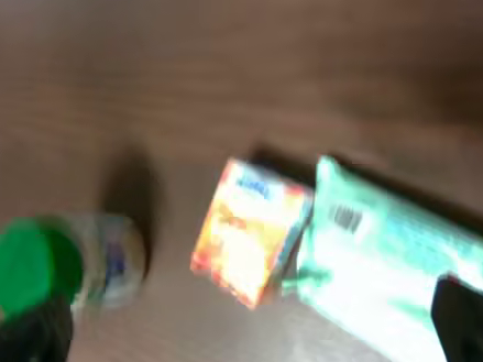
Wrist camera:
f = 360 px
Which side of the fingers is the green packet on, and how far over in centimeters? 6.9 cm right
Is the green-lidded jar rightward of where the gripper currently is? No
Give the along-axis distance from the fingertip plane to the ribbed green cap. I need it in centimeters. 10.4 cm
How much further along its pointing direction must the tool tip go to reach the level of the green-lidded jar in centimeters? 11.0 cm
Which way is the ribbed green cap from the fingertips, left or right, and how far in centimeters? 12.5 cm left
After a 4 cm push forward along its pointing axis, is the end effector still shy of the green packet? Yes
